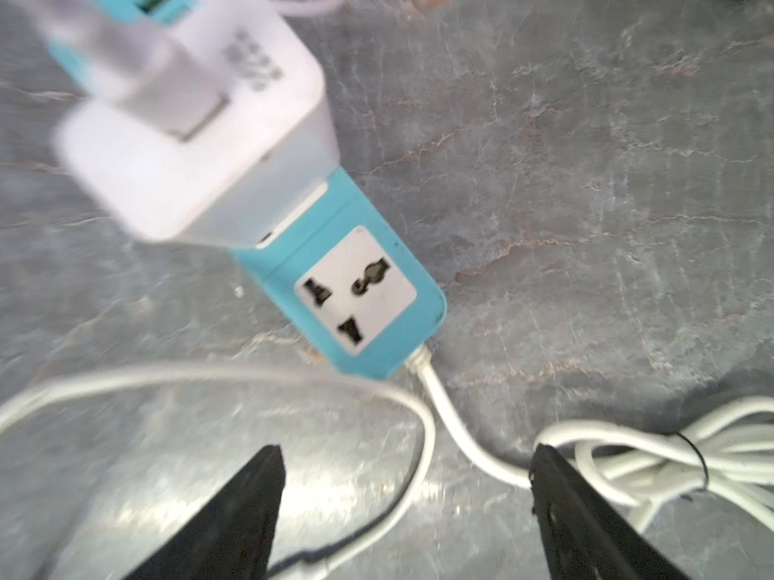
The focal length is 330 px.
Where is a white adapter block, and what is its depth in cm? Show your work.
Pixel: (210, 190)
Opposite edges: (117, 217), (309, 52)
Apparent span = √((309 - 117)² + (217 - 52)²) = 253 px
Physical span ≈ 5.2 cm
Depth = focal length × physical span / apparent span = 330 × 5.2 / 253 = 6.8 cm
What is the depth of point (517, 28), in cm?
15.8
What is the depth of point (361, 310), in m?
0.122
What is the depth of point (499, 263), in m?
0.162
